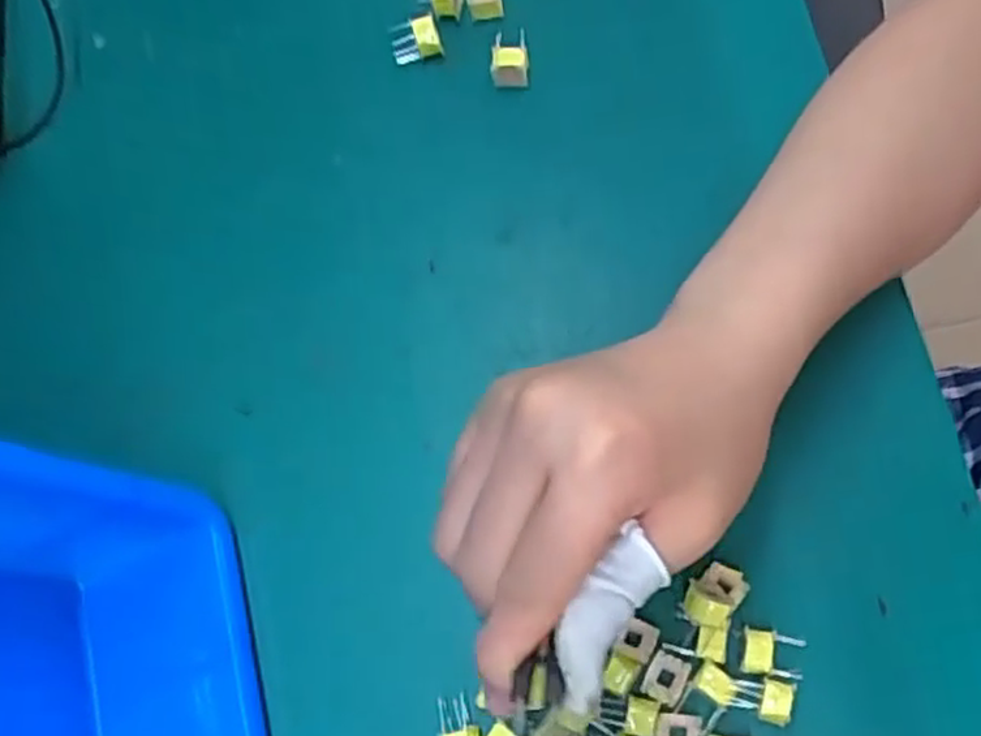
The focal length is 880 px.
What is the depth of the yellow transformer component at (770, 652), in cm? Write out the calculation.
Edge pixels: (742, 644), (806, 645)
Actual size ~ 2.3 cm
Size in pixels = sqrt((806 - 742)**2 + (645 - 644)**2) = 64 px
Depth = focal length * actual size / size in pixels = 880 * 2.3 / 64 = 31.6 cm
